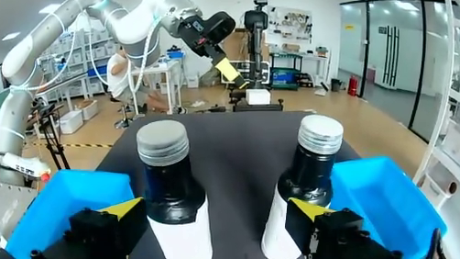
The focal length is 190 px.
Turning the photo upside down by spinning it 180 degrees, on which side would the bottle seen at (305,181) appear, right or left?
left
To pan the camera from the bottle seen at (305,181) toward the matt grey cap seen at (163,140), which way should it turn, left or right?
left
